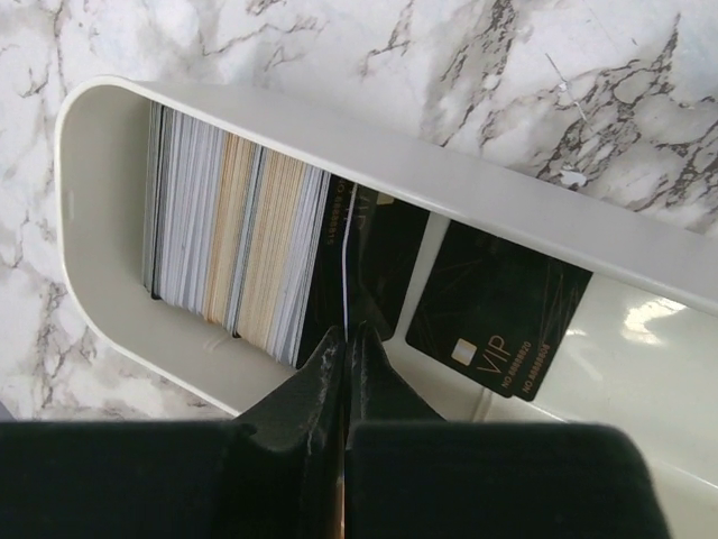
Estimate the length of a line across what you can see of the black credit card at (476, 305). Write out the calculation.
Physical size ≈ 5.9 cm
Opposite edges: (426, 286), (561, 339)
Size in the image = sqrt((561 - 426)^2 + (339 - 286)^2) = 145 px
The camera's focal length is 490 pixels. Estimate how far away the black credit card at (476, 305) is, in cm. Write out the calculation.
Distance = focal length * physical size / size in the image = 490 * 5.9 / 145 = 19.9 cm
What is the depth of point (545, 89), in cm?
17.4
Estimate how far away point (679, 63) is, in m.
0.157
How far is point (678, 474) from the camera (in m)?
0.195
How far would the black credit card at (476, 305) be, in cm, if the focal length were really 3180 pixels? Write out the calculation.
Distance = focal length * physical size / size in the image = 3180 * 5.9 / 145 = 129.4 cm
